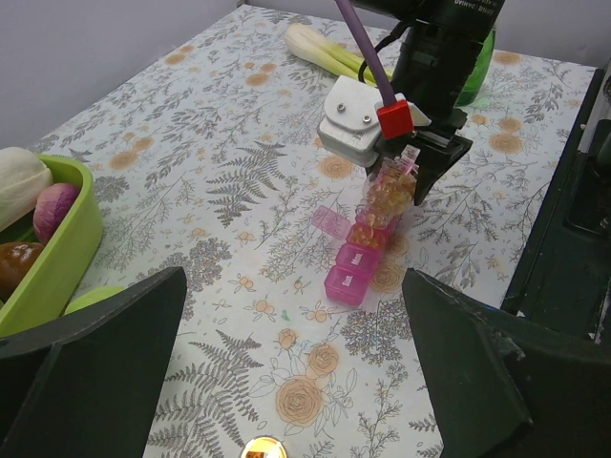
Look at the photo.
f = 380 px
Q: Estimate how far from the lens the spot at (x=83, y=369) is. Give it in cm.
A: 8.0
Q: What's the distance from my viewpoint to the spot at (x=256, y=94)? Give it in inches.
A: 24.2
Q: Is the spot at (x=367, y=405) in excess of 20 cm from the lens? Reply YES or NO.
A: YES.
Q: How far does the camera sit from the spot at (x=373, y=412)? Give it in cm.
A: 30.5
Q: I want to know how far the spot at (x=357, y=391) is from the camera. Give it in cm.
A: 31.7
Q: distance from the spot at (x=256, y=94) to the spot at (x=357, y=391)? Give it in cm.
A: 48.3
